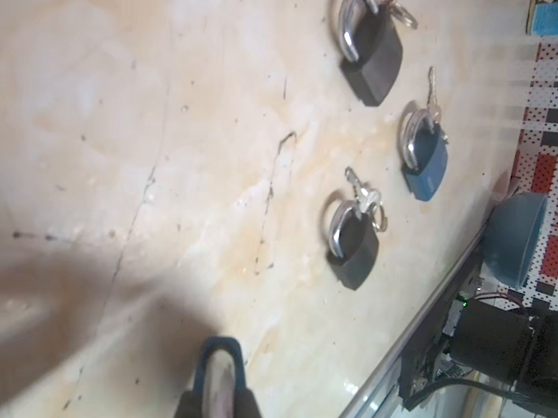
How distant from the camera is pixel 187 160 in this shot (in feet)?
0.375

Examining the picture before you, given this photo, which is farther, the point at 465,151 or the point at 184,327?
the point at 465,151

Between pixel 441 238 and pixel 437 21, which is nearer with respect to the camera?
pixel 437 21

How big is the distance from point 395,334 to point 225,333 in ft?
0.723

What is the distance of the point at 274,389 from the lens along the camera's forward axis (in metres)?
0.193

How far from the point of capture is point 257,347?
0.563 ft

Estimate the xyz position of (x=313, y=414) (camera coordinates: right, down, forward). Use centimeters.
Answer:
(1.9, 11.9, 23.9)

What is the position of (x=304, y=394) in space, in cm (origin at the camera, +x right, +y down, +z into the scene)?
(1.2, 10.0, 22.1)

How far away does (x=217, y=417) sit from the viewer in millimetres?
82

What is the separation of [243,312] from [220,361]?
0.060 m

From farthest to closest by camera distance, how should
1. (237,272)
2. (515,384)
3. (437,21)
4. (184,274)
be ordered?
(515,384), (437,21), (237,272), (184,274)

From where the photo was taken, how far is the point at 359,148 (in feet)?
0.668

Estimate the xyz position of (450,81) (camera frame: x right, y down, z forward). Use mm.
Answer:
(119, -86, 291)

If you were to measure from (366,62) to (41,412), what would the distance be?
0.167 m

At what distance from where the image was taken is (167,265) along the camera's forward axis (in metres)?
0.118

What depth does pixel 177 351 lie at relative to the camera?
0.131m

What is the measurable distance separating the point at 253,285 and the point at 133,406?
0.204 feet

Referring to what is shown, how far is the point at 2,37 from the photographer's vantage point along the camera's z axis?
0.222 ft

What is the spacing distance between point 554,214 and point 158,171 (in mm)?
682

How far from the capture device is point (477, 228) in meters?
0.487

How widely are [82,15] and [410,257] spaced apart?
0.944ft

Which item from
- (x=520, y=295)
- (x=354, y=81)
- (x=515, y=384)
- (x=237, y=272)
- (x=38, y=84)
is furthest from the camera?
(x=520, y=295)

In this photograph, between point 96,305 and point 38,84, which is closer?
point 38,84
